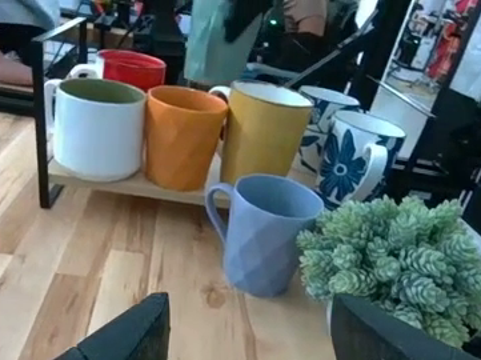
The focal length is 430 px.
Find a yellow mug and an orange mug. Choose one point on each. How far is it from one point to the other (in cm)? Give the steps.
Yellow mug: pixel (269, 108), depth ≈ 44.4 cm
Orange mug: pixel (185, 112), depth ≈ 44.1 cm
Offset in the image plane ≈ 8.6 cm
Depth offset = 44.4 - 44.1 = 0.3 cm
Distance = √(offset in the image plane² + depth offset²) = √(8.6² + 0.3²) = 8.6 cm
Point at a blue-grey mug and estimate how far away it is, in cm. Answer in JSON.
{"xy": [260, 227], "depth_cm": 39.3}
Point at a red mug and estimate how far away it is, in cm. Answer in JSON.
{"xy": [136, 68], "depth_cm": 56.0}
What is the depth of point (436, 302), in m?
0.304
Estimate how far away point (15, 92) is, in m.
0.757
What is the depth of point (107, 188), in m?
0.487
